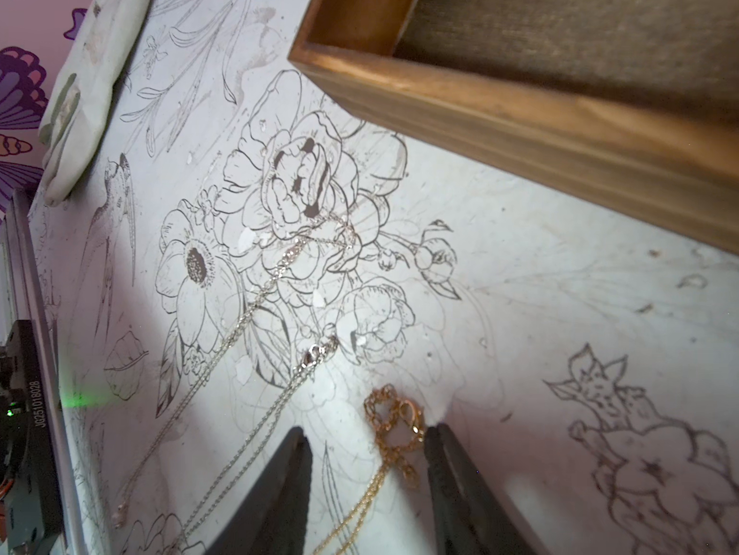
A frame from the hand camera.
Ignoring sideways offset, the small pendant seen at x=119, y=517 is ahead of the fingertips along the tool axis by 1.7 inches.
The alignment correction needed for the small pendant seen at x=119, y=517 in the gripper frame is 5.7 inches left and 4.8 inches down.
